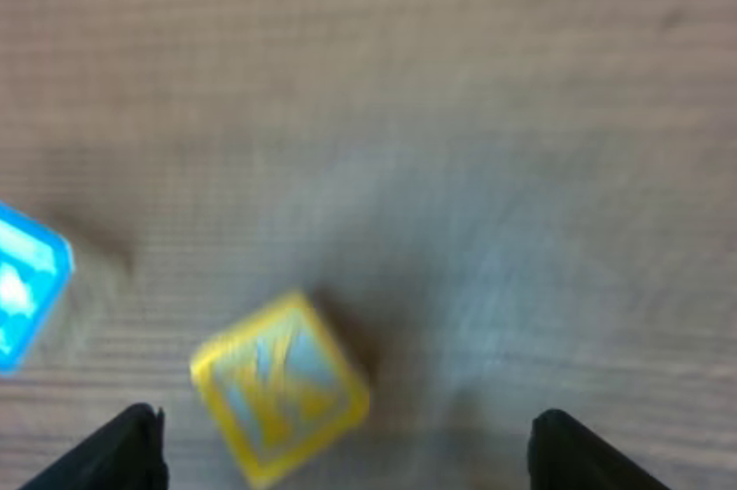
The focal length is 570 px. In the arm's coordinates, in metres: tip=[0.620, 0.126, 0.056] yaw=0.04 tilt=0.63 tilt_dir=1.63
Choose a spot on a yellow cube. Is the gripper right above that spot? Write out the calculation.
Yellow cube: at (282, 387)
Where the gripper would land: (366, 411)
Error right in the picture ~ -0.019 m
Error up in the picture ~ 0.006 m
Picture right, in the arm's axes = (cos(yaw), sin(yaw)) = (cos(0.04), sin(0.04)) = (0.999, 0.040)
Picture up, in the arm's axes = (-sin(yaw), cos(yaw)) = (-0.040, 0.999)
Move = error right * picture right + error up * picture up = -0.019 * (0.999, 0.040) + 0.006 * (-0.040, 0.999) = (-0.019, 0.005) m
New position = tip + move = (0.620, 0.126) + (-0.019, 0.005) = (0.601, 0.131) m
Distance to move = sqrt((-0.019)**2 + 0.005**2) = 0.01965 m
Lined up (within 0.02 m)? 0.01965 < 0.02, so yes
